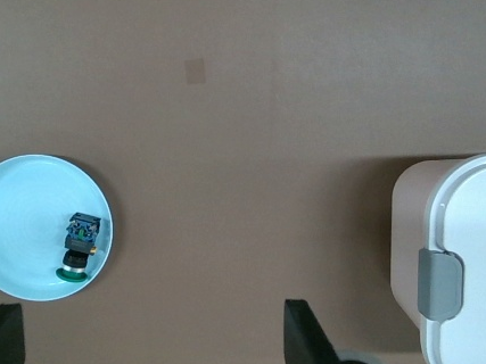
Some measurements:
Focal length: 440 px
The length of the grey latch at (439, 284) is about 7 cm.
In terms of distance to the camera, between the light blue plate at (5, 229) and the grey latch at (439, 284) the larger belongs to the light blue plate.
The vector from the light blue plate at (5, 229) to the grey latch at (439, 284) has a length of 49 cm.
